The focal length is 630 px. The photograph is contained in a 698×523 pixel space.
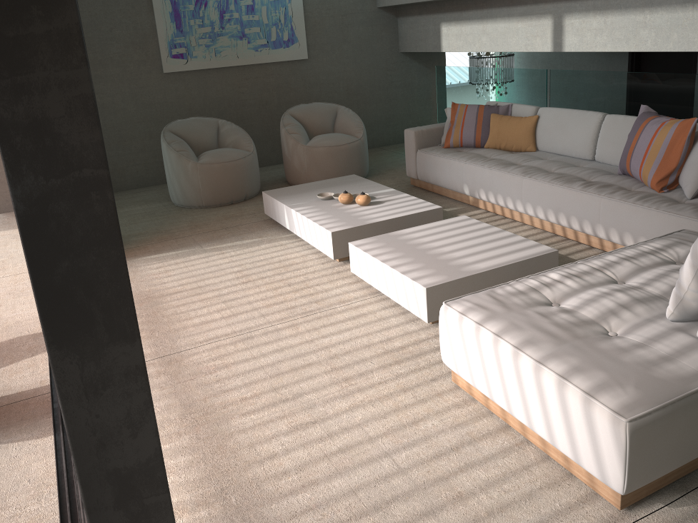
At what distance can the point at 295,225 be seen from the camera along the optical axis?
4.86m

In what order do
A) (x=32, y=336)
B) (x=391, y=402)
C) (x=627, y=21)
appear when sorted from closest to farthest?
(x=391, y=402), (x=32, y=336), (x=627, y=21)

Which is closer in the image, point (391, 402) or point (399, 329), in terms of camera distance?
point (391, 402)

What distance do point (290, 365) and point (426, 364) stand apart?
658mm

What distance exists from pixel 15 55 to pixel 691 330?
7.82ft

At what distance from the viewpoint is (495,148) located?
559 centimetres

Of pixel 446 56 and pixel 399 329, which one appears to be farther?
pixel 446 56

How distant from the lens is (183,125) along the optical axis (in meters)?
6.29

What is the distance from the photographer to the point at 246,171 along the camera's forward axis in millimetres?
6104

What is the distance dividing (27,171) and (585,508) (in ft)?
6.54

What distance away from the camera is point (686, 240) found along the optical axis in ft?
10.4

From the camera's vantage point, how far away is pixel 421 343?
3.23m

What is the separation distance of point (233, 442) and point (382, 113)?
6.24 m

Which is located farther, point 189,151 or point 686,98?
point 189,151

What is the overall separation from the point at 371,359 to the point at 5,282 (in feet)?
9.84

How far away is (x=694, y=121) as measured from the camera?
3.81 metres

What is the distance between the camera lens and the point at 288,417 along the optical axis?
8.97ft

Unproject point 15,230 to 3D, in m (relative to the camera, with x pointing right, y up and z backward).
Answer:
(-3.11, 0.30, -5.92)

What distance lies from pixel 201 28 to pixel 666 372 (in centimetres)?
619

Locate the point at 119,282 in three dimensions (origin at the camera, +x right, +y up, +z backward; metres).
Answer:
(-0.32, -0.03, -0.90)

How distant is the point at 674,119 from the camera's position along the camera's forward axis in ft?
13.1

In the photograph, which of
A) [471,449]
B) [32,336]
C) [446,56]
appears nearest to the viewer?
[471,449]

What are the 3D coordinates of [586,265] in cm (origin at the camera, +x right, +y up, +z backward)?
(111, -2, -296)
